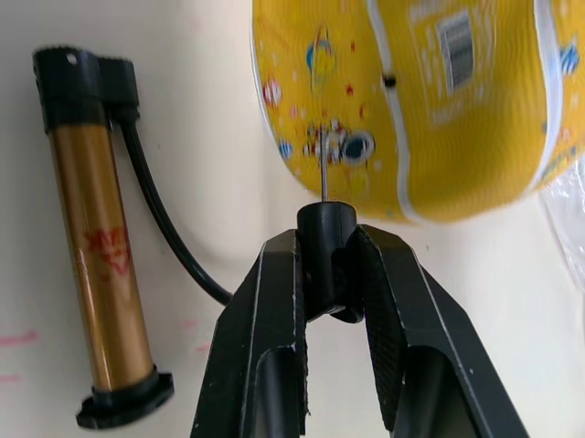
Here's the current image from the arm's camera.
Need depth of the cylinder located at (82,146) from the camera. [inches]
The depth is 6.3 inches.
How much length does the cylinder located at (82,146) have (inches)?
About 4.8 inches, I think.
